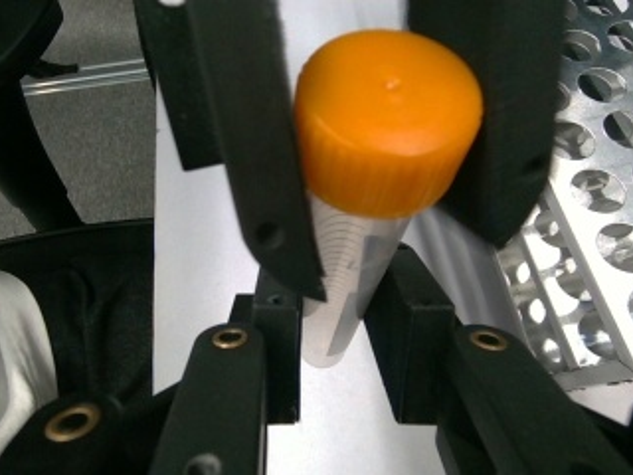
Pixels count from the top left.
* **line length pixel (446, 244) to pixel (36, 341) (cm):** 29.8
* **measured distance pixel (58, 422) to pixel (62, 145) (cm):** 122.8
* **farther from camera (pixel (58, 422) vs pixel (36, 341)):** pixel (36, 341)
* **camera depth of pixel (618, 103) (cm):** 18.0
* **pixel (70, 153) to pixel (582, 382) depth separation (cm):** 89.5
* **pixel (62, 145) depth value (cm):** 107.5
* **distance camera to pixel (446, 244) (cm):** 23.7
* **line length pixel (70, 153) to pixel (618, 103) (cm):** 117.2
